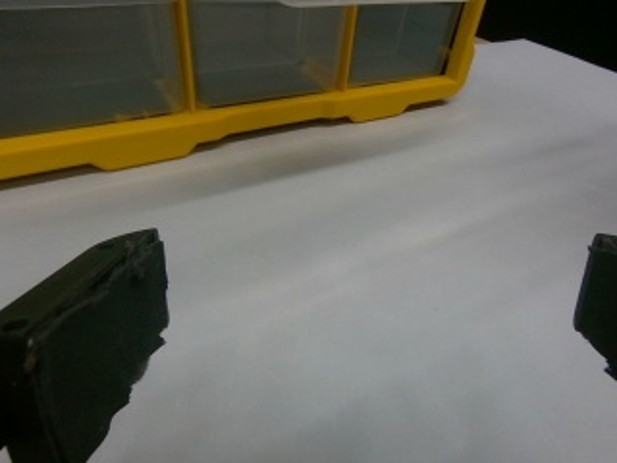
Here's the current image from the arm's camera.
Input: distance from camera to the spot at column 139, row 176? Reply in plain English.
Output: I'd estimate 0.26 meters.
Input: The spot at column 272, row 344 and the spot at column 546, row 226: which is further from the camera? Reply in plain English.
Output: The spot at column 546, row 226, by depth.
Input: How far is the spot at column 257, row 89 from where the picture was taken? Reply in plain English.
Output: Approximately 0.30 meters.
Input: For the spot at column 85, row 274 and the spot at column 95, row 81, which is farther from the camera? Reply in plain English.
Output: The spot at column 95, row 81 is the farther one.
Input: Range to the spot at column 482, row 161? Reply in plain English.
Output: It's roughly 0.32 meters from the lens.
Input: How far do you reckon the spot at column 95, row 81 is from the spot at column 272, row 344? Reply in plain English.
Output: About 0.18 meters, straight-line.
Input: In three-dimensional space, how far apart are the spot at column 546, row 226 and the spot at column 85, row 274? Reply in plain English.
Output: Around 0.27 meters, point to point.
